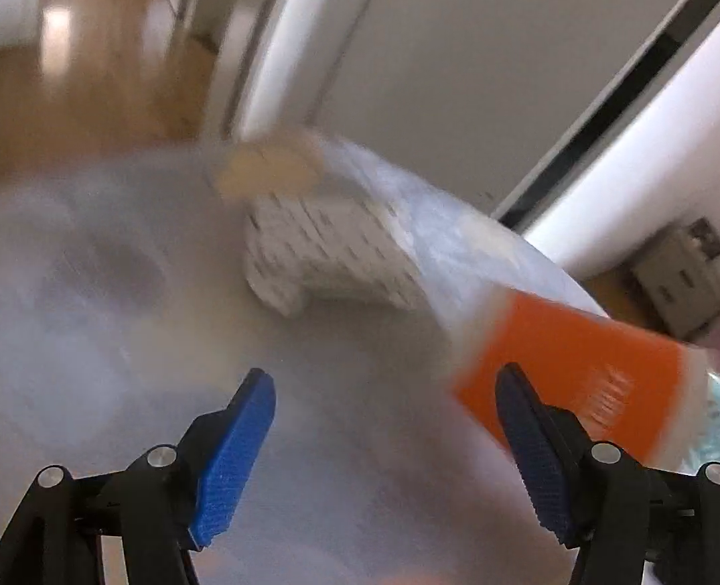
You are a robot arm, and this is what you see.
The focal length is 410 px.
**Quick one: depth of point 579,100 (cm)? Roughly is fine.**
Approximately 45 centimeters.

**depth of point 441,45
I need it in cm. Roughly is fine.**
It's 63 centimeters away.

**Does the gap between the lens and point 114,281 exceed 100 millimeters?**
Yes.

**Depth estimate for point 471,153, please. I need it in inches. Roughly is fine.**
Roughly 25 inches.

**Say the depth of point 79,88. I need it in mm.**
Looks like 1208 millimeters.

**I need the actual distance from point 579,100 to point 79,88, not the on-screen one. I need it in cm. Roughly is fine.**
Roughly 170 centimeters in a straight line.

